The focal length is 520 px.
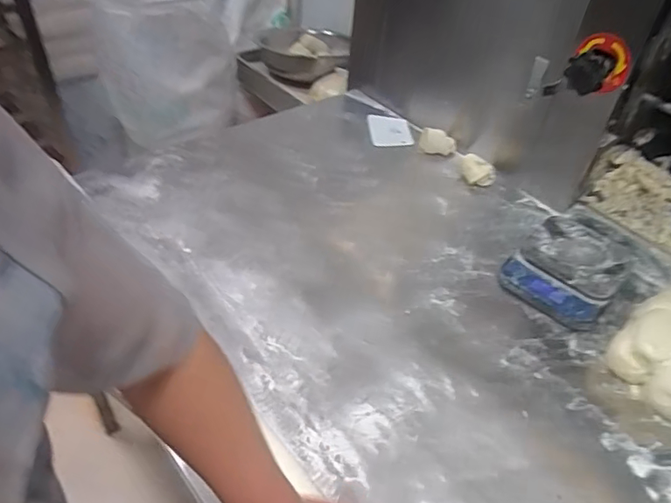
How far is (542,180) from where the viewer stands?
105.2 centimetres

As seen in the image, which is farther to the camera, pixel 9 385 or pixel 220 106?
pixel 220 106

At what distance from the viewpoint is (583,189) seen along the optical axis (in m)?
0.971

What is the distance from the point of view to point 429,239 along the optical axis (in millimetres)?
871

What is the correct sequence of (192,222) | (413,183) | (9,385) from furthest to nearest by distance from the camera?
1. (413,183)
2. (192,222)
3. (9,385)

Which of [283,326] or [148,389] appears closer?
[148,389]

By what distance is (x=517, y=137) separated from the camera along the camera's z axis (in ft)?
3.252

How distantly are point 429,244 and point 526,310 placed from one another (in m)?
0.185

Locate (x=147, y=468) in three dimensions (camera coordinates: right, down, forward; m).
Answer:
(-0.428, 0.495, 1.232)

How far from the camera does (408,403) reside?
2.123ft

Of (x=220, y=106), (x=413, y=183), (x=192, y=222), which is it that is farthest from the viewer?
(x=220, y=106)

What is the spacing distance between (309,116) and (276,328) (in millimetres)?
600

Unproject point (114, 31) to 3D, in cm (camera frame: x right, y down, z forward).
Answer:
(-63.0, -63.0, 150.9)

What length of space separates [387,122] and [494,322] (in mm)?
577

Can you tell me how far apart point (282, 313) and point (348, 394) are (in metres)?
0.155

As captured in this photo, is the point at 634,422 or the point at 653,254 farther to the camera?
the point at 653,254

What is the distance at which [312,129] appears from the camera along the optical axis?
109.9 cm

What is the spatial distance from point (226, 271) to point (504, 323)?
412 mm

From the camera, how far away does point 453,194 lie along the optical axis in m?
1.002

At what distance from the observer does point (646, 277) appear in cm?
84.4

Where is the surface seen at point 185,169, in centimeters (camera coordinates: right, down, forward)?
(-26.8, -14.8, 95.1)

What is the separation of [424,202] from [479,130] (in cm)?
23.3

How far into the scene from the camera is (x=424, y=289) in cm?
79.8
